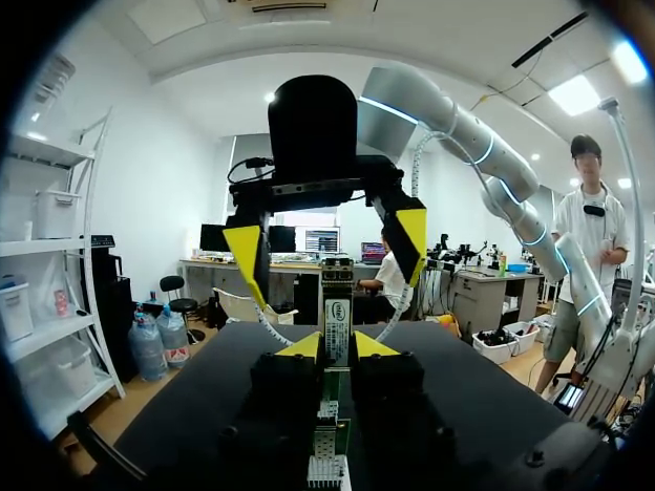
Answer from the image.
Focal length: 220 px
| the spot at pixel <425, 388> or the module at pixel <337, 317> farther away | The spot at pixel <425, 388>. |
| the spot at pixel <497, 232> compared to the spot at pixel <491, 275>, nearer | The spot at pixel <491, 275>. |
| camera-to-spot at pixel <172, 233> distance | 2.16 meters. |
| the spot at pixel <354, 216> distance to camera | 3.03 meters. |
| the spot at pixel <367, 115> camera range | 0.27 meters. |
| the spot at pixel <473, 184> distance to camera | 2.89 meters. |
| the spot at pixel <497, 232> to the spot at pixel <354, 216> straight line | 2.43 meters. |
